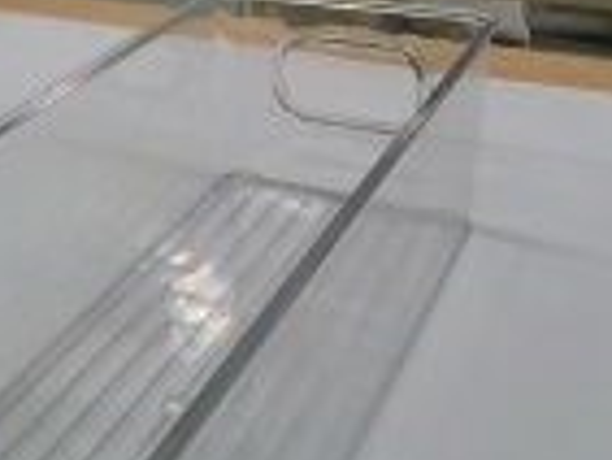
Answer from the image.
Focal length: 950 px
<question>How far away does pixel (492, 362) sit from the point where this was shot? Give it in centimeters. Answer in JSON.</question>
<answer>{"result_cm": 26.2}</answer>
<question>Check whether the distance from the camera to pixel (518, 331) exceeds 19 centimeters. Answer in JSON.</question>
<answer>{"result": true}</answer>
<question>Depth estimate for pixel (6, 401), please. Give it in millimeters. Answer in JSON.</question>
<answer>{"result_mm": 248}</answer>
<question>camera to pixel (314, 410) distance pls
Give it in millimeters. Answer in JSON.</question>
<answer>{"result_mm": 192}</answer>
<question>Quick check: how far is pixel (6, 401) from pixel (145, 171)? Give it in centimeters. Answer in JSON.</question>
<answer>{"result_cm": 8.6}</answer>
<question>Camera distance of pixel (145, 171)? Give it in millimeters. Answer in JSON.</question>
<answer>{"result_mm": 297}</answer>
